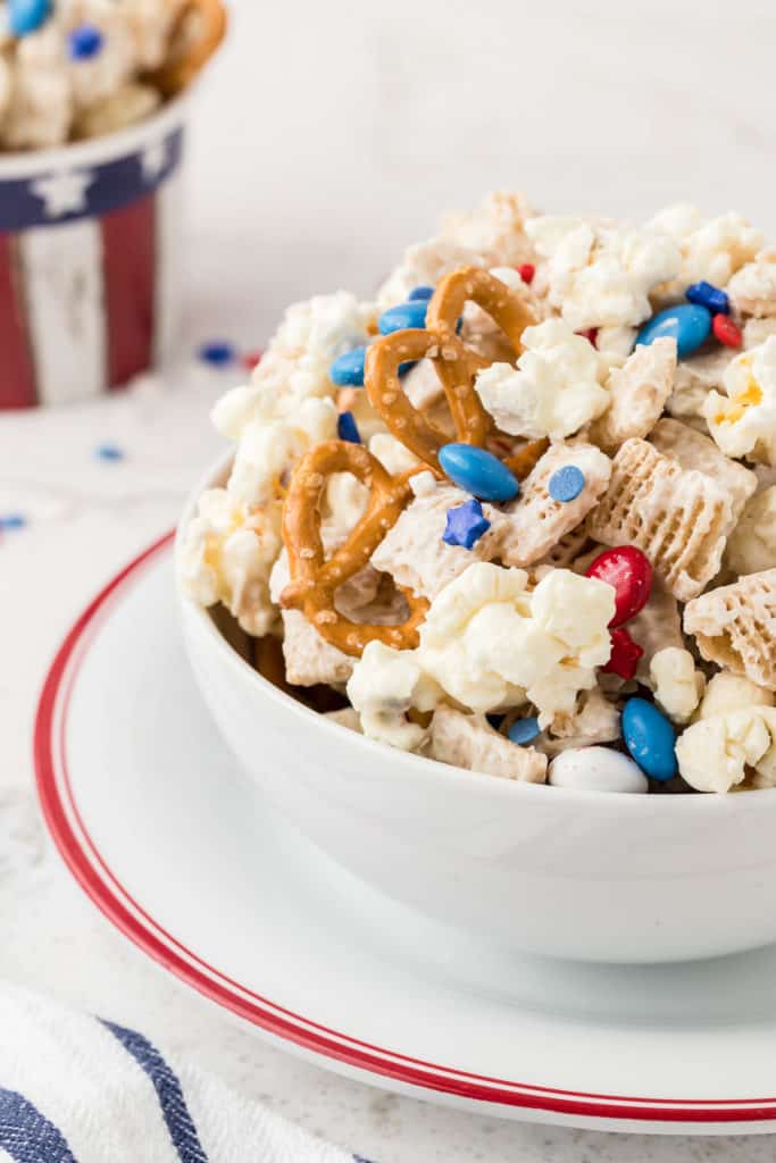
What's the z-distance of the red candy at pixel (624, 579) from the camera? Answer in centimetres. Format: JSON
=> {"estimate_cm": 41.6}
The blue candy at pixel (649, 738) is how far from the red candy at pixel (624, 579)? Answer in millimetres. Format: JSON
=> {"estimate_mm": 25}
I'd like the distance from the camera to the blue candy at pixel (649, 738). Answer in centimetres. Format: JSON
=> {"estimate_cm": 40.8}
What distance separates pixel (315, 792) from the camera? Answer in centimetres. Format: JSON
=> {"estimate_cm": 42.8}
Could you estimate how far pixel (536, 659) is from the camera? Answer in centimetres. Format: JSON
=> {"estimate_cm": 40.7}
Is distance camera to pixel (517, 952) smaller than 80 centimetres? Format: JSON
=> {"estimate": true}
